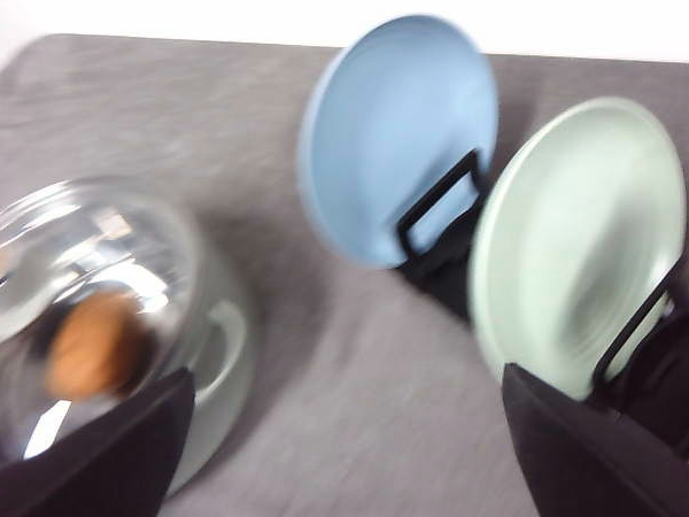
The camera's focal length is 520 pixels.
The range from the camera to the steamer located at (x=109, y=329) is 407 mm.
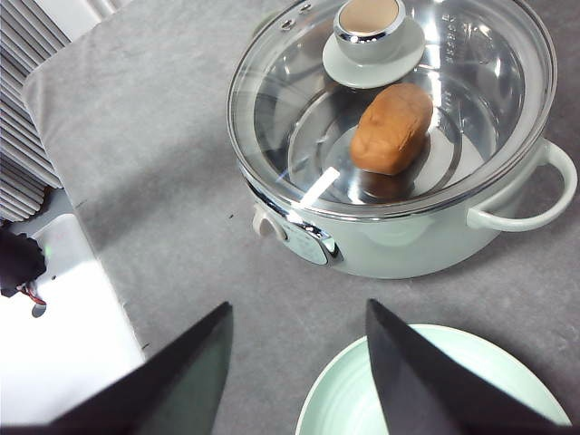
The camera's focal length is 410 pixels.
The range from the camera to the green plate located at (x=511, y=376) is 307 mm.
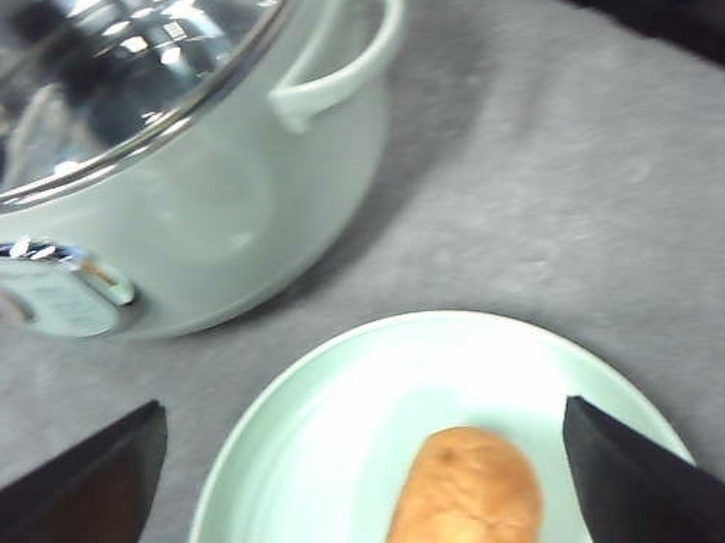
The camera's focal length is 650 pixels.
The range from the camera to the potato located at (x=461, y=527) is 216 mm.
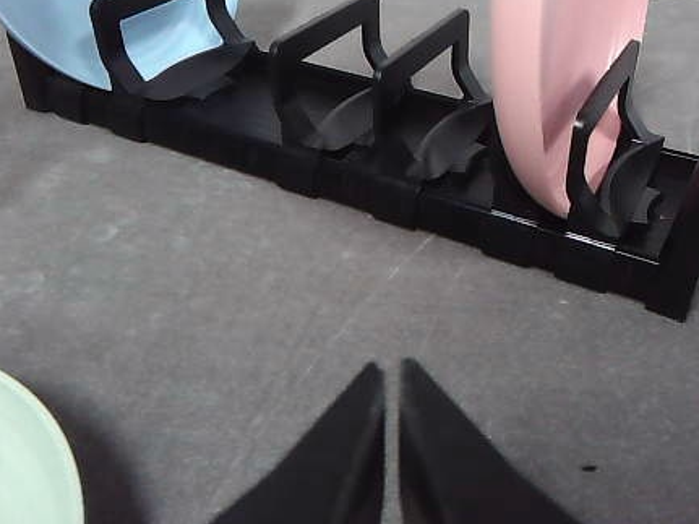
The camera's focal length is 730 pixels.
The range from the camera to the black dish rack located at (x=391, y=146) is 356 mm.
